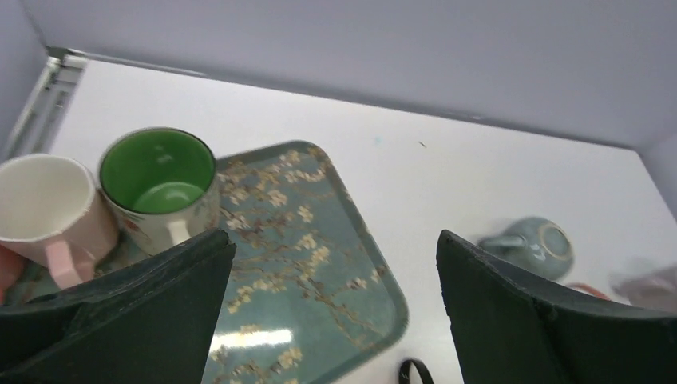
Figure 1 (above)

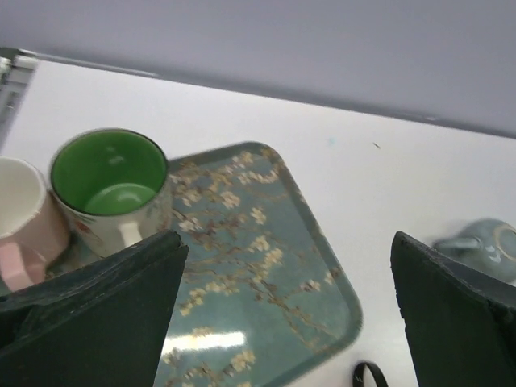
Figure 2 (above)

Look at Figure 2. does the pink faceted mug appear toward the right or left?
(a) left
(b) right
(a)

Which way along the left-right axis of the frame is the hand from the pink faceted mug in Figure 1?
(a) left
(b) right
(b)

